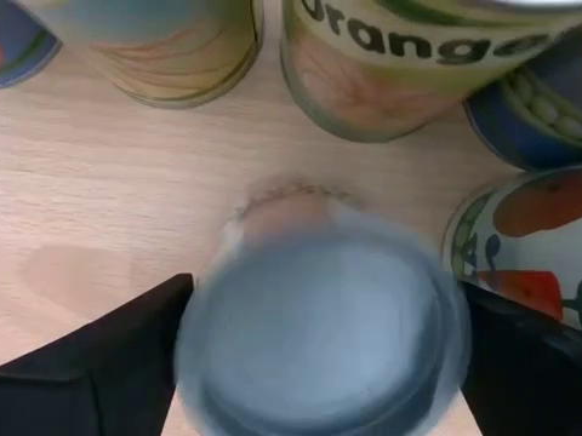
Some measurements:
The 3D distance between the spot at <415, 299> and the spot at <61, 225> comes to 5 inches.
Looking through the camera, the blurred can at <321, 327> is about 3 inches away.
Looking through the camera, the spot at <415, 299> is about 3 inches away.
Measured from the camera, the spot at <247, 171> is 6 inches away.
The range from the camera to the spot at <61, 225> is 6 inches.
Taking depth into account, the blurred can at <321, 327> and the spot at <13, 30> are 5 inches apart.
Relative to the camera, the spot at <13, 30> sits at a depth of 5 inches.
